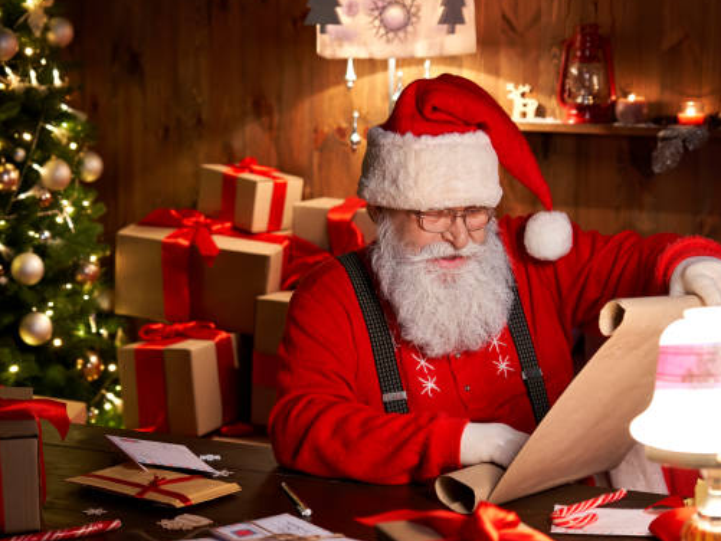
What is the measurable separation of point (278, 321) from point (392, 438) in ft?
6.06

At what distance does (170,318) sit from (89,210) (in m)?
0.49

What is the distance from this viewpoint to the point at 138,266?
4.05 m

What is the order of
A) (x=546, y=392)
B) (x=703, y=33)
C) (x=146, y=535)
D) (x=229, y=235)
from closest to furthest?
(x=146, y=535), (x=546, y=392), (x=703, y=33), (x=229, y=235)

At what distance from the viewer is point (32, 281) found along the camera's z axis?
366cm

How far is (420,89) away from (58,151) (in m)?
2.00

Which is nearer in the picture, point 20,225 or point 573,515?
point 573,515

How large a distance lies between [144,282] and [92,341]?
0.92 feet

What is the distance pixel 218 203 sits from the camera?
158 inches

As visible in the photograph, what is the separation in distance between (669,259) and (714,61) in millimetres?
1490

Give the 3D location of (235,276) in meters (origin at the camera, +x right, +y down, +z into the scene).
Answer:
(-0.43, 0.02, 3.79)

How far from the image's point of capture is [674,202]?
3.49 m

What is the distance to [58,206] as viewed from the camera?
3.87m

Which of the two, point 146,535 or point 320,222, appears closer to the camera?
point 146,535

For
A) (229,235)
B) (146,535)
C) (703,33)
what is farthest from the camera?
(229,235)

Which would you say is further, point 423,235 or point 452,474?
point 423,235

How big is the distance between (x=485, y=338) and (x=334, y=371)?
35 cm

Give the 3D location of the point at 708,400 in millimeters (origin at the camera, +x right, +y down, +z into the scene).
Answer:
(336, 126, 1078)

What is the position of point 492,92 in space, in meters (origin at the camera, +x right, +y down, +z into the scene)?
(0.44, -0.59, 3.73)

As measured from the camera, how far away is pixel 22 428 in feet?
5.29

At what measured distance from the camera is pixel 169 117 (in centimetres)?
436

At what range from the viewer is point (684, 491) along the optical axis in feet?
7.09

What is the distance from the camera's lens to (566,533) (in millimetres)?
1553
